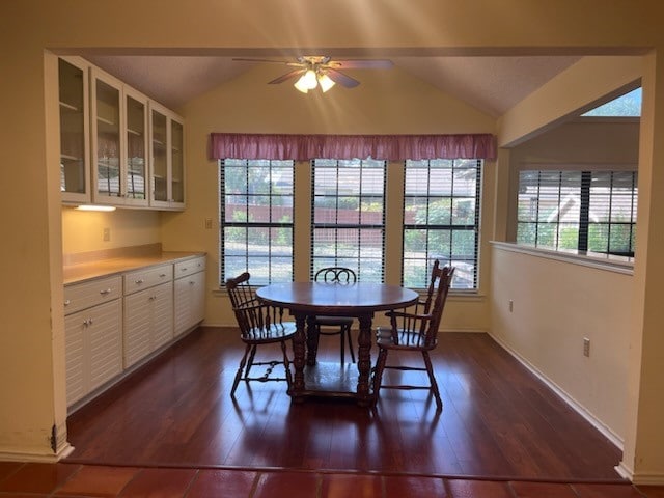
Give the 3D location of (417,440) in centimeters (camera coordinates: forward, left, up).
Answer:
(251, -47, -105)

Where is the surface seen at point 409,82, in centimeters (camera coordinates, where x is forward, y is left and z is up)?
(485, -82, 177)

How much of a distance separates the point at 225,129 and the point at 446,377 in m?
3.37

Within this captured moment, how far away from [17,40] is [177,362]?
2.56 m

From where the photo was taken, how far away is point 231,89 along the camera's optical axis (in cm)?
490

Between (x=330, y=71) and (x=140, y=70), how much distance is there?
1743 mm

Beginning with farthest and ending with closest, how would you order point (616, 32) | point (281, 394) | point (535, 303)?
point (535, 303), point (281, 394), point (616, 32)

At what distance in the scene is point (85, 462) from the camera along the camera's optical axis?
7.38 ft

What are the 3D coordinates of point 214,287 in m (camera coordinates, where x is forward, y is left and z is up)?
(5.07, 1.31, -0.43)

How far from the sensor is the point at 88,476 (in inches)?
84.1

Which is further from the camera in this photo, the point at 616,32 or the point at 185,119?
the point at 185,119

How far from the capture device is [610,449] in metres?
2.46

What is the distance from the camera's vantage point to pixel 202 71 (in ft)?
14.4

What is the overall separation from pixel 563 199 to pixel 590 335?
2.47 metres

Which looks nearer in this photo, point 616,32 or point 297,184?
point 616,32

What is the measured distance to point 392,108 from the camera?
15.9 feet

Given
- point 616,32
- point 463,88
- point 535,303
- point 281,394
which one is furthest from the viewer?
point 463,88

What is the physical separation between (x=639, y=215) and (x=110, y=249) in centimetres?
389

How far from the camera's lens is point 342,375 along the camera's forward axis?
3.26 metres

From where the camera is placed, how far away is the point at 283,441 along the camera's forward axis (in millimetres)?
2480

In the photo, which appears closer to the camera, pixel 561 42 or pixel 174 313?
pixel 561 42

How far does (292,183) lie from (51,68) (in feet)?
9.78

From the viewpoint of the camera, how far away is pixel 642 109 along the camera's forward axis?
2170 millimetres
